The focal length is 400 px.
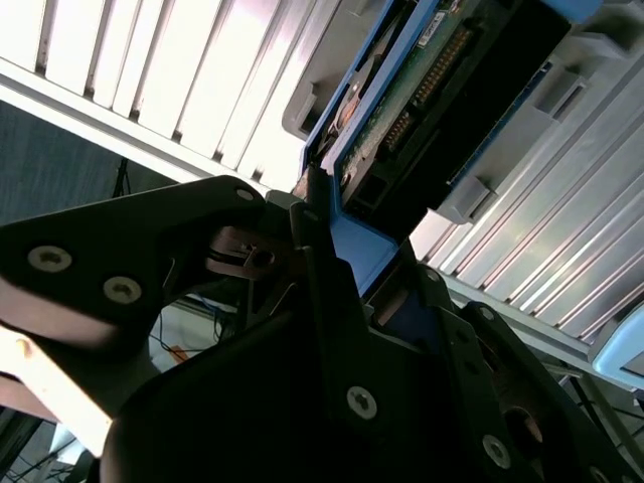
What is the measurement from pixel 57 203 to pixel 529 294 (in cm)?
144.2

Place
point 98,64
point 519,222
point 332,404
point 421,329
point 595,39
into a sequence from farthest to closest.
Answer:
1. point 519,222
2. point 98,64
3. point 595,39
4. point 421,329
5. point 332,404

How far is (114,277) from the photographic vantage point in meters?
0.07

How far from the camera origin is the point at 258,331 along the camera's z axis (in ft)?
0.25

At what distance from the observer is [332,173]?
0.505ft

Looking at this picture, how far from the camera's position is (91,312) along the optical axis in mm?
62

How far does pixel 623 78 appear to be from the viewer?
33.2cm

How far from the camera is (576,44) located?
310mm

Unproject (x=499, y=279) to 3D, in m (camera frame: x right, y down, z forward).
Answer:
(0.198, 0.044, 0.438)

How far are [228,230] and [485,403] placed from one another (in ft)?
0.23

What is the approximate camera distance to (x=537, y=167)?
0.37 m

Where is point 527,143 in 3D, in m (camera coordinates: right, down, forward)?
(0.185, -0.086, 0.354)

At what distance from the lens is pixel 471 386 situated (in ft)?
0.26

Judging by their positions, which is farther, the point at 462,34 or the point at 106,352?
the point at 462,34

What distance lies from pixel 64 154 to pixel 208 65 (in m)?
1.16

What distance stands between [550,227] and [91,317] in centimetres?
43.8

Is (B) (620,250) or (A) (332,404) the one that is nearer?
(A) (332,404)

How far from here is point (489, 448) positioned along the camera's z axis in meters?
0.07

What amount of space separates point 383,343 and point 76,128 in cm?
37.3

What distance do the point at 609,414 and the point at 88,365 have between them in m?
1.95

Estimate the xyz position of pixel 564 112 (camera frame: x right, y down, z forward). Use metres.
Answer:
(0.195, -0.102, 0.317)

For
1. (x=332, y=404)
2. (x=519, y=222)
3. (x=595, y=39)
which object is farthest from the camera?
(x=519, y=222)

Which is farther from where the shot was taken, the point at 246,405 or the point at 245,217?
the point at 245,217
